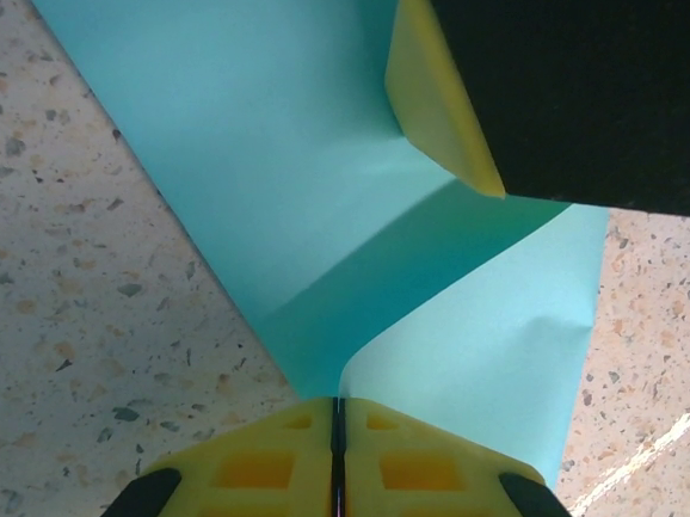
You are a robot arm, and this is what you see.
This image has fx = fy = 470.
[INFO] measured depth of the spot at pixel 342,4 (mm): 95
[INFO] depth to the spot at pixel 309,12 (mm): 92
[INFO] range to the spot at pixel 55,295 (mm): 92
